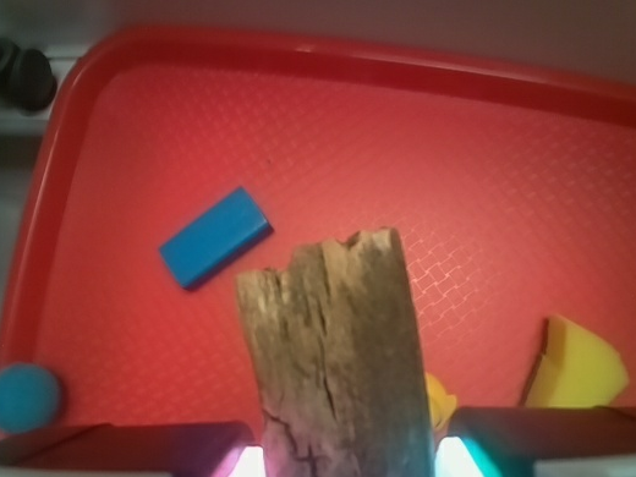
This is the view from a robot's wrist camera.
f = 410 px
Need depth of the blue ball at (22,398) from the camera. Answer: ~222 mm.
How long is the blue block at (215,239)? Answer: ~62 mm.
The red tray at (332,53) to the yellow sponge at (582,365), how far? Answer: ~221 mm.
